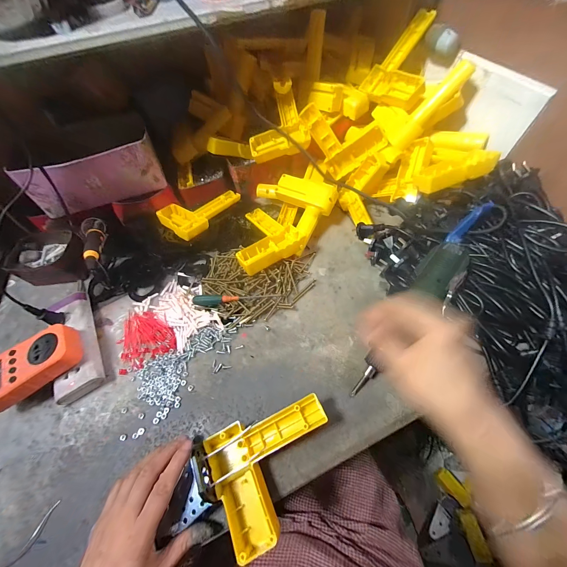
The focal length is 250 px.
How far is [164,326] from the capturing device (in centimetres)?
39.9

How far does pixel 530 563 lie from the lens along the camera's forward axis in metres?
0.197

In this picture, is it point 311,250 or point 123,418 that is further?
point 311,250

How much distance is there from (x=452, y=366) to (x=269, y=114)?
24.00 inches

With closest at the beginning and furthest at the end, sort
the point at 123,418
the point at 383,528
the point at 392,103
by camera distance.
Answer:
the point at 123,418 → the point at 383,528 → the point at 392,103

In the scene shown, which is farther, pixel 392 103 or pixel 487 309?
pixel 392 103

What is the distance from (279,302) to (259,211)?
8.06 inches

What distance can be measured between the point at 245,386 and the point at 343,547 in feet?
0.882

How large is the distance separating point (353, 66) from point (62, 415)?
75.9 cm

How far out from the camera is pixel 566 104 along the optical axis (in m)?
0.342

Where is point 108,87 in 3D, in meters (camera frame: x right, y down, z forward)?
(-0.366, -0.408, 0.518)

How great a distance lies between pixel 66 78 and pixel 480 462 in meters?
0.827

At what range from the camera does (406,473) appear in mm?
917

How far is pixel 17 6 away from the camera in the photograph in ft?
0.920

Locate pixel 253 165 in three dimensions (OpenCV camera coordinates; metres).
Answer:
(-0.061, -0.244, 0.514)

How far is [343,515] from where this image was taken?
0.382 meters

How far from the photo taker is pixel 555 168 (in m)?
0.378

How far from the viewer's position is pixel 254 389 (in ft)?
1.133

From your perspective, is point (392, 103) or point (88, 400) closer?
point (88, 400)

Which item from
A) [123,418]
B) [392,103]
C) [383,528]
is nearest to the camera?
[123,418]

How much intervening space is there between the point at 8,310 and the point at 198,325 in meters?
0.364

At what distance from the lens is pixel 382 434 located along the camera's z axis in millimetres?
307

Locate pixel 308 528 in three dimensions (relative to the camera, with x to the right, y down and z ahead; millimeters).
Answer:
(38, 365, 370)
